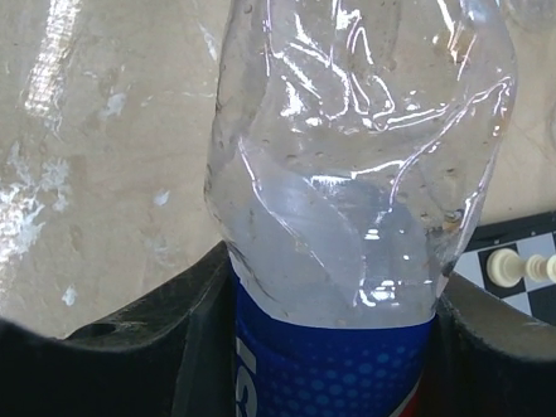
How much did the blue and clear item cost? I can't tell what it cost from the photo.
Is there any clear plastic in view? Yes, there is clear, shiny, crinkled plastic in the middle of the view.
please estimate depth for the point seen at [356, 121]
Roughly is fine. 7cm
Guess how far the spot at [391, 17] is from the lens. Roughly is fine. 7cm
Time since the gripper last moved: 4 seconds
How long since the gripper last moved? The gripper last moved 4 seconds ago.
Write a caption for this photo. A clear and blue plastic item between dark gripper fingers, above a worn beige surface with part of a chessboard at the right.
